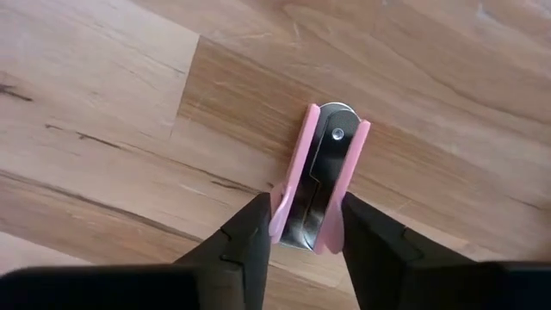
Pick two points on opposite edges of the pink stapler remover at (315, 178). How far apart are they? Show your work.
Real size: about 6.2 cm
Opposite edges: (300, 247), (333, 102)
Size in the image = sqrt((333 - 300)^2 + (247 - 102)^2) = 149 px
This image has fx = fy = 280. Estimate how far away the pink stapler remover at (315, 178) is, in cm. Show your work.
Distance from the camera = focal length * real size / size in the image = 280 * 6.2 / 149 = 11.7 cm
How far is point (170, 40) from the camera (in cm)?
10.3
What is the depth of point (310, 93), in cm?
10.6
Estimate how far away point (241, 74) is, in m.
0.106
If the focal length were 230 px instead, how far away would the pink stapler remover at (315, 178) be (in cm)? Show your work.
Distance from the camera = focal length * real size / size in the image = 230 * 6.2 / 149 = 9.6 cm
